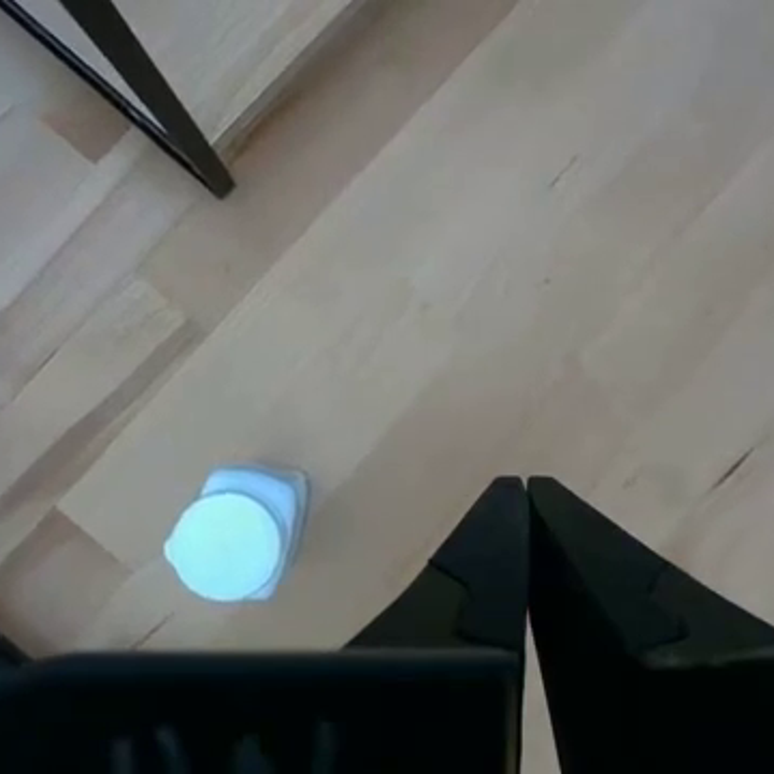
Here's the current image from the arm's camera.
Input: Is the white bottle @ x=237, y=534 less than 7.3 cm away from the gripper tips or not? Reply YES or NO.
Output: NO
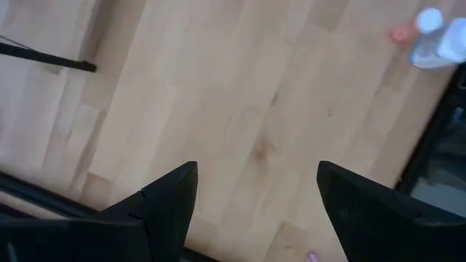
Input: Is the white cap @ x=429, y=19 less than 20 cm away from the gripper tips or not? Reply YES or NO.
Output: NO
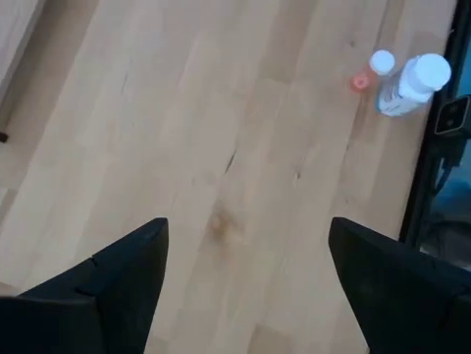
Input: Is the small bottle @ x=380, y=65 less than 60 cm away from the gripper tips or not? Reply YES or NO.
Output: YES
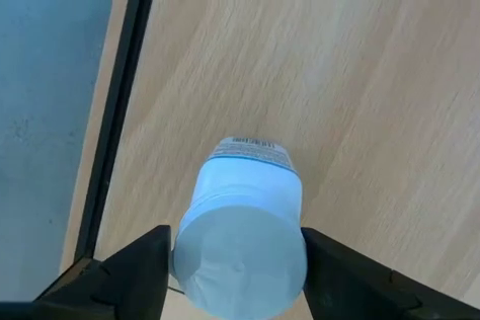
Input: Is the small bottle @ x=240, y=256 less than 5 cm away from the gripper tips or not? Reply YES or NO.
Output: YES
